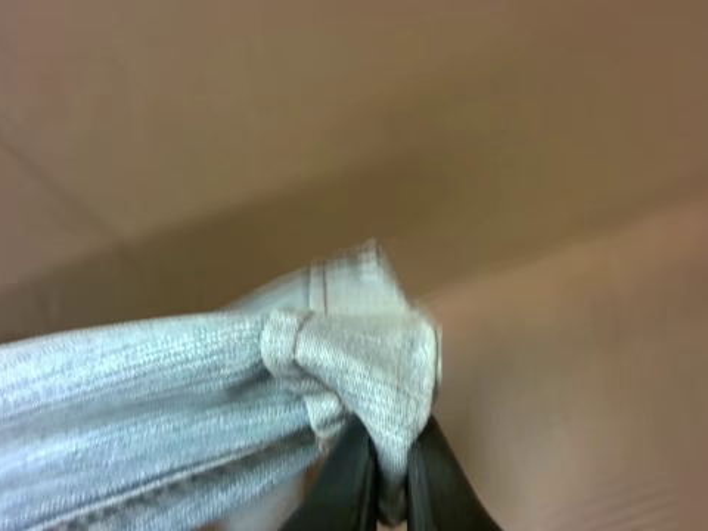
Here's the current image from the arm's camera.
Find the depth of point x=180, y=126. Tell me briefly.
That's 33.4 centimetres.
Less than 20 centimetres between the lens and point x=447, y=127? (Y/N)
N
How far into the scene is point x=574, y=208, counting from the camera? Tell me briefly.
That's 50.7 centimetres.
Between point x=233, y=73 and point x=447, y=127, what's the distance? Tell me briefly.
That's roughly 17.0 centimetres.
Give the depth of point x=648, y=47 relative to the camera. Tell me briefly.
The camera is 36.7 centimetres from point x=648, y=47.
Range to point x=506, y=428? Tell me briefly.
The depth is 45.9 centimetres.
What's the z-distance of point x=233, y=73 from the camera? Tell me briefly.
Looks like 31.4 centimetres.
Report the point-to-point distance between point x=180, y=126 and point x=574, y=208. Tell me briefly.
roughly 40.0 centimetres
